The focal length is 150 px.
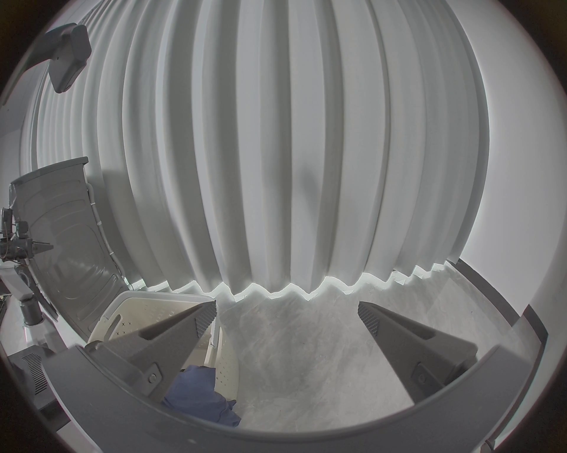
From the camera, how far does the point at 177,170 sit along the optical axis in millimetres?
508

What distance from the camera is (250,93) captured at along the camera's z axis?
428mm

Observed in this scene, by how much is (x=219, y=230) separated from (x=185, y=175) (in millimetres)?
270

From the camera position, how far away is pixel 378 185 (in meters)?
0.549

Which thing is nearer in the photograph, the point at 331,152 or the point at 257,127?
the point at 257,127

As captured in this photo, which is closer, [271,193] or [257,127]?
[257,127]

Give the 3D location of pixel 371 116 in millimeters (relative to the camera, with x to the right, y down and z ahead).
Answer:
(333, -422, 456)

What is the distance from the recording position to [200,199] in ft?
2.041

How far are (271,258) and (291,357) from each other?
42.9 centimetres

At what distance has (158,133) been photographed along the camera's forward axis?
0.485m

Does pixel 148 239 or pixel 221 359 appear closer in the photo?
pixel 221 359

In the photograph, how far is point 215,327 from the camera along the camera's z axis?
292mm

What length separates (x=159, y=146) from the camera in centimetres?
51.2

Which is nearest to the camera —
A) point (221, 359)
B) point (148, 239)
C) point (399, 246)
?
point (221, 359)

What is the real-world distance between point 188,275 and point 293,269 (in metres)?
0.624

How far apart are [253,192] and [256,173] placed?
76mm

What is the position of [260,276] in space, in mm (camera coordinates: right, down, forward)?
(-120, 259, 770)

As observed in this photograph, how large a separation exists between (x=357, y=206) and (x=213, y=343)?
0.682 metres

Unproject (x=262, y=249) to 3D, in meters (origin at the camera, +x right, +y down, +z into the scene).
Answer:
(-0.093, 0.102, 0.677)

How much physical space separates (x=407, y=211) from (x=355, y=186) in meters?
0.302

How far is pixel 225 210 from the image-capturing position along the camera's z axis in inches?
23.41

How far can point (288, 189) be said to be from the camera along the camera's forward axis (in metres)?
0.613

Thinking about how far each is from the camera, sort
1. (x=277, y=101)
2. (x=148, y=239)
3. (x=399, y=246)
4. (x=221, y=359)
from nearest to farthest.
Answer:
(x=221, y=359)
(x=277, y=101)
(x=148, y=239)
(x=399, y=246)
